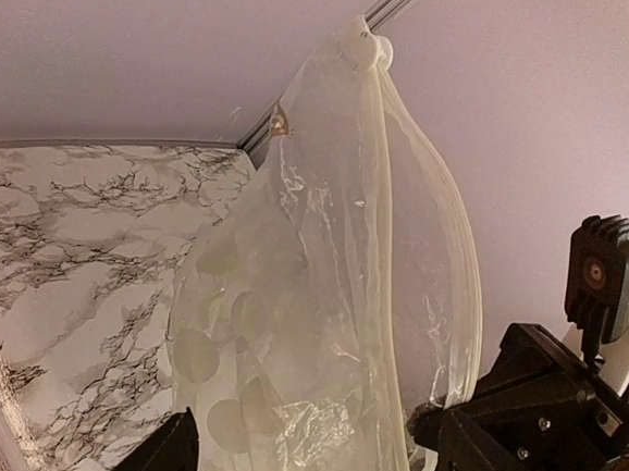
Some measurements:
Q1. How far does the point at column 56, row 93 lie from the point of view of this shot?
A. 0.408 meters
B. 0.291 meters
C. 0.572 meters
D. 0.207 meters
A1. A

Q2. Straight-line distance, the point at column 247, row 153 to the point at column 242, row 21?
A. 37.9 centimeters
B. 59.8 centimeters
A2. A

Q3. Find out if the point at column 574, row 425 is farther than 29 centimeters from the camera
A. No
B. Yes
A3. A

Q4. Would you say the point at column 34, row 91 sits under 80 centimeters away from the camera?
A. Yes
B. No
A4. A

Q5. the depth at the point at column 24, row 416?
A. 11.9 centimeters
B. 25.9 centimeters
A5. B

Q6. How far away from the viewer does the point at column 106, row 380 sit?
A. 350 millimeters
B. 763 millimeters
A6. A

